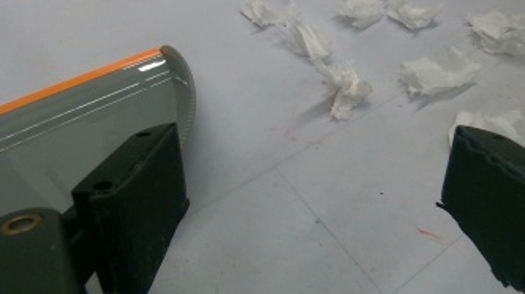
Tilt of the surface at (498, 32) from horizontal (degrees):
5 deg
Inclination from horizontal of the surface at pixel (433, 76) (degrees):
9 deg
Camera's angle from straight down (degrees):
39 deg
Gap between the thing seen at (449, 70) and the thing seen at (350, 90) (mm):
29 mm
